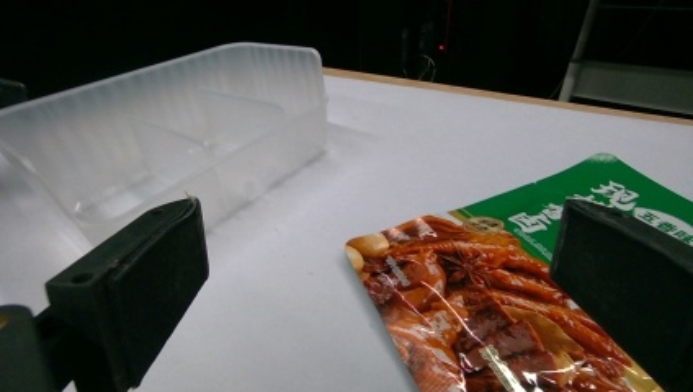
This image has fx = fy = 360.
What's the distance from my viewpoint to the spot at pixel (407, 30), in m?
That's 1.729 m.
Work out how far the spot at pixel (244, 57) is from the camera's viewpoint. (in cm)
Estimated at 37.2 cm.
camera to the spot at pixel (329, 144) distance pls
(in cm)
Estimated at 36.8 cm.
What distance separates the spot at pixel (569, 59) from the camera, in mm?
The camera is 1403 mm from the spot at pixel (569, 59).
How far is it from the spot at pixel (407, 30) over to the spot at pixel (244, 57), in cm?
It's about 156.9 cm.
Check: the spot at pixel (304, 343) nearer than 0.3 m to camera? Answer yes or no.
Yes
